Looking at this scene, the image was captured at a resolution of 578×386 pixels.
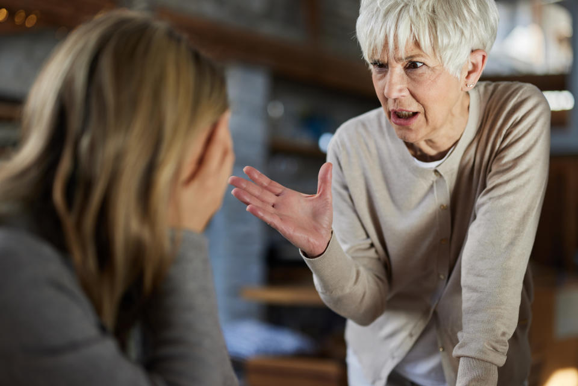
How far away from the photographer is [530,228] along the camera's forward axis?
1.07 meters

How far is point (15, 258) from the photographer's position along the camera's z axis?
0.72 m

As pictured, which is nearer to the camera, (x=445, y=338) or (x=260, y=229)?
(x=445, y=338)

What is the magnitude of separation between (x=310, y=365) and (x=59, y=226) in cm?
260

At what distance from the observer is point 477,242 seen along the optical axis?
3.51 ft

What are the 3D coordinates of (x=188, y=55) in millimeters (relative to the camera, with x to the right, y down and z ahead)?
(-144, -197, 890)

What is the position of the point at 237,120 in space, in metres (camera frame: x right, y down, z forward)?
(-0.44, -0.61, 5.23)

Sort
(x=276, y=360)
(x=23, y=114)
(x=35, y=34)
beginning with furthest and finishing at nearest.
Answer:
(x=35, y=34)
(x=276, y=360)
(x=23, y=114)

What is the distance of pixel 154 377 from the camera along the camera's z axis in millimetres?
793

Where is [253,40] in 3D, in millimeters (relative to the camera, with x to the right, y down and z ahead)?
(-292, -1266, 5129)

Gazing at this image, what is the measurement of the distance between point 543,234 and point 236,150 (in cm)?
336

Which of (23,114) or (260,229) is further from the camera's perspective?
(260,229)

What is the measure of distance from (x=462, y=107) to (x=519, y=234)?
0.87 ft

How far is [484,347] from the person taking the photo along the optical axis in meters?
1.02

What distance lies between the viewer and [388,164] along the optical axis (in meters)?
1.25

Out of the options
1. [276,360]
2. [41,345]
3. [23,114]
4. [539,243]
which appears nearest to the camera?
[41,345]

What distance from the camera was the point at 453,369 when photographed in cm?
116

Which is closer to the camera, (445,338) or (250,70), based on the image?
(445,338)

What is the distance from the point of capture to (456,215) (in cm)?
118

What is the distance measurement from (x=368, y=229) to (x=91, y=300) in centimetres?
63

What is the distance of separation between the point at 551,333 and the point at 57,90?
303cm

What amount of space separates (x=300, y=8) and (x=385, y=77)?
5.10 m

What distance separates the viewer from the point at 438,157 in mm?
1200
